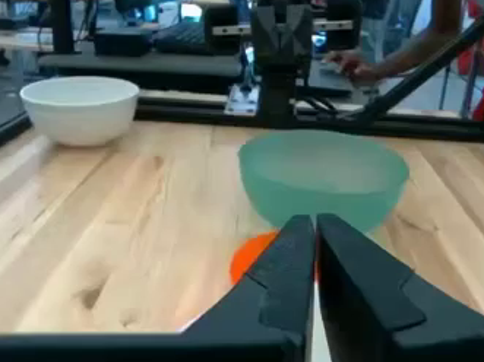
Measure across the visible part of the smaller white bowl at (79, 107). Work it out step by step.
Real span: about 13.2 cm
Edges: (27, 110), (135, 110)
Span in the image = 135 - 27 = 108 px
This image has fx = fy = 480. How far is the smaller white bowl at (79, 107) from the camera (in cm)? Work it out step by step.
Distance from the camera = focal length * real span / span in the image = 480 * 13.2 / 108 = 58.7 cm
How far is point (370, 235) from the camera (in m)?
0.48
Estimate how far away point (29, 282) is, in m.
0.37
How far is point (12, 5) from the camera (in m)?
3.85
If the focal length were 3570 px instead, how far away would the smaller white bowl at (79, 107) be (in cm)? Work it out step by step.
Distance from the camera = focal length * real span / span in the image = 3570 * 13.2 / 108 = 436.3 cm
